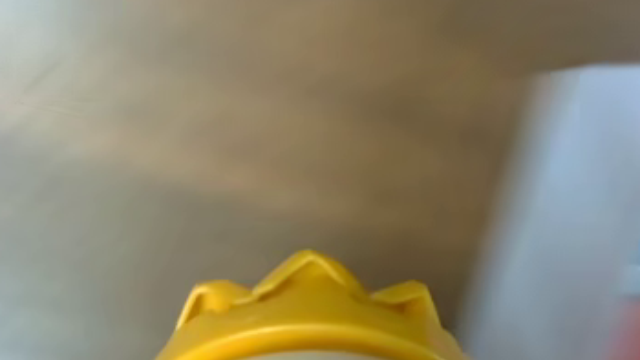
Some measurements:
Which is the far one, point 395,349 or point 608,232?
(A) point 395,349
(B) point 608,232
B
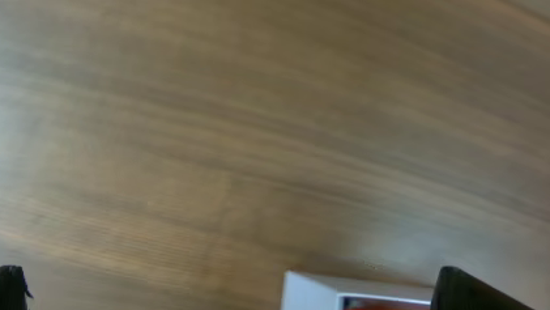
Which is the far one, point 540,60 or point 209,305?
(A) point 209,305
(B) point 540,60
B
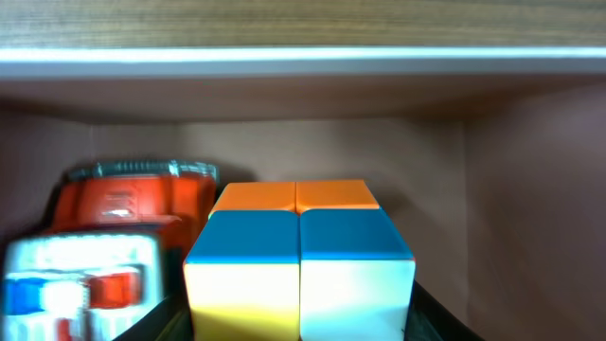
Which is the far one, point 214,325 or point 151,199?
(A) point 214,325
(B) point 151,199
B
